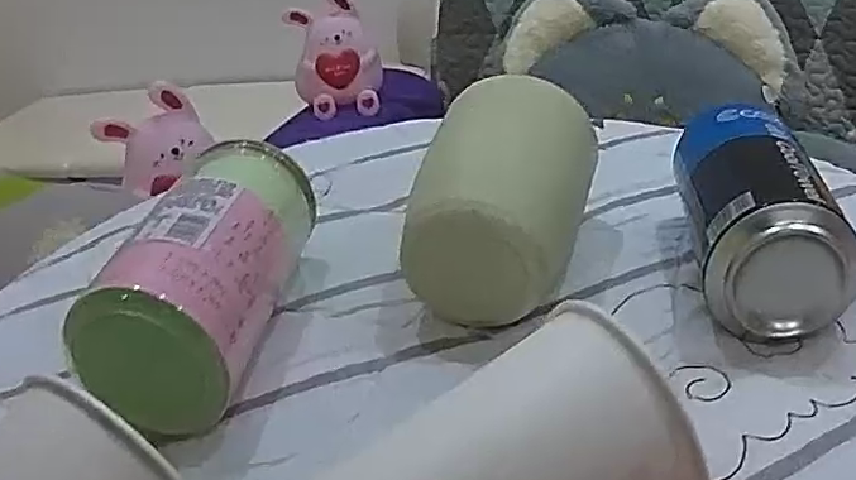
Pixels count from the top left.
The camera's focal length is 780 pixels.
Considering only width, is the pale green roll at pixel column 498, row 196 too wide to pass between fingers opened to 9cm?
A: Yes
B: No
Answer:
B
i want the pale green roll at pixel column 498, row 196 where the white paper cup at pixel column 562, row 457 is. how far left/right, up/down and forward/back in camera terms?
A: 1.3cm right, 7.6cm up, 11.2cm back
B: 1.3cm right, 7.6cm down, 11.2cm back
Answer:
B
